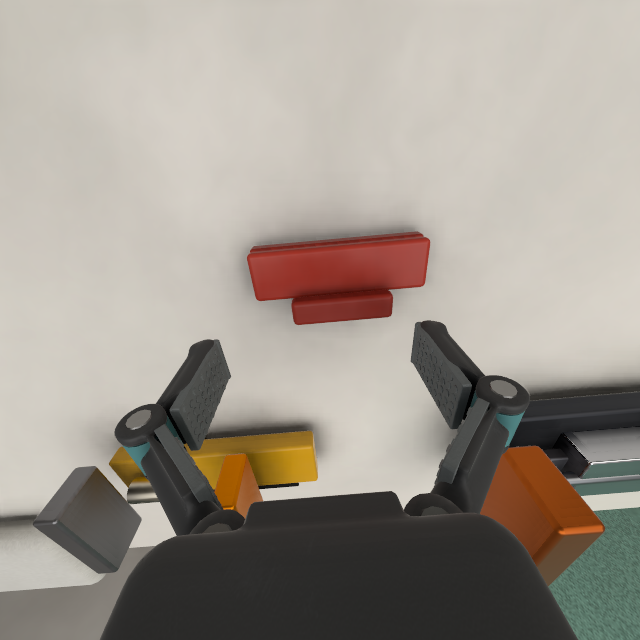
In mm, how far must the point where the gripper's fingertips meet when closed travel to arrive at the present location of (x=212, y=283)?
91

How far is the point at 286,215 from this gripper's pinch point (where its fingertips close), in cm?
8.2

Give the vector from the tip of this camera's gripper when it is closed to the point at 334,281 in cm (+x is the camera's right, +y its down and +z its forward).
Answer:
(0.9, -3.8, 2.0)

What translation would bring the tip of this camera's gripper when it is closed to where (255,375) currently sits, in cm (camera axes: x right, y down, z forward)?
(-5.3, 3.1, 8.2)

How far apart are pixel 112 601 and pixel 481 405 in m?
2.006

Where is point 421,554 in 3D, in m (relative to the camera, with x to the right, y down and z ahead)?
(0.016, 0.038, 0.043)

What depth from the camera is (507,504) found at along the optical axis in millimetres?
184

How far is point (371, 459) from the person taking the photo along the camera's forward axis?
0.928 ft

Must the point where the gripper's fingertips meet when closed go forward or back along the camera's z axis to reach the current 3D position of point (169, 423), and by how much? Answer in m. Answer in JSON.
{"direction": "back", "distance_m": 0.043}

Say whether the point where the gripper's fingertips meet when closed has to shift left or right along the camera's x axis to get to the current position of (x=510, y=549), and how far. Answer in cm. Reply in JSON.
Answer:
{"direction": "right", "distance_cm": 3.2}

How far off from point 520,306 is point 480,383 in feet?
0.468

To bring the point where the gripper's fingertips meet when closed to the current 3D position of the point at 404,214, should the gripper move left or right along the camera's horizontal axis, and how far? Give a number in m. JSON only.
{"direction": "right", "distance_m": 0.052}

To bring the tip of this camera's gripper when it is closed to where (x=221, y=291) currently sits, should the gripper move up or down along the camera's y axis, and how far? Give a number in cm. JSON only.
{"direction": "up", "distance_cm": 3.5}

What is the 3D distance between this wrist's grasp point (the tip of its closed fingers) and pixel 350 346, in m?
0.075

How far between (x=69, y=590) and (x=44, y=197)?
2.077 metres

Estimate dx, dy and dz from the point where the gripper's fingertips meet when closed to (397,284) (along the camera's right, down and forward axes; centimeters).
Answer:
(4.7, -3.6, 2.2)

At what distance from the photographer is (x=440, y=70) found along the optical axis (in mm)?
126

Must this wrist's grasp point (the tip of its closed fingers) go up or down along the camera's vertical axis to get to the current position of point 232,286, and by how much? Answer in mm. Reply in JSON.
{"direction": "up", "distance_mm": 38}

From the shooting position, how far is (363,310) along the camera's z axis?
0.154 meters

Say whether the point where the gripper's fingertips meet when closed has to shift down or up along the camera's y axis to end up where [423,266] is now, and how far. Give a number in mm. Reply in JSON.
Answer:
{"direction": "up", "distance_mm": 46}
